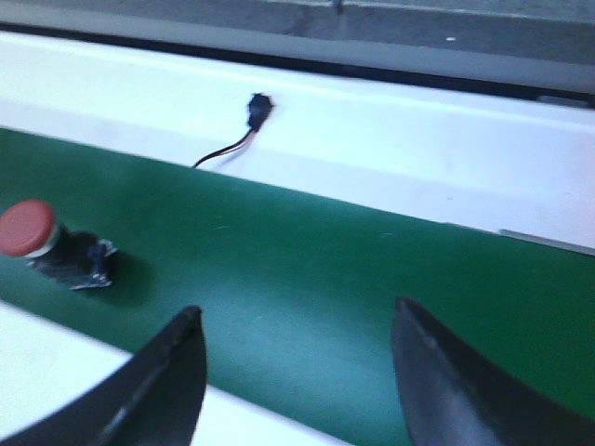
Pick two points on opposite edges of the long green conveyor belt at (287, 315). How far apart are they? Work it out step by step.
True size ≈ 14.1 cm
Edge pixels: (268, 407), (314, 196)
Apparent size = sqrt((314 - 268)^2 + (407 - 196)^2) = 216 px
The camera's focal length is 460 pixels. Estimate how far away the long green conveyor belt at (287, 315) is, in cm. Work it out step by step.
Distance = focal length * true size / apparent size = 460 * 14.1 / 216 = 30.0 cm
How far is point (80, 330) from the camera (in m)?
0.319
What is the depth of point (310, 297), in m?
0.295
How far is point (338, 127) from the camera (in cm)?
44.2
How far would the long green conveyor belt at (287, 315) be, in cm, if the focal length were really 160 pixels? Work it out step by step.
Distance = focal length * true size / apparent size = 160 * 14.1 / 216 = 10.4 cm
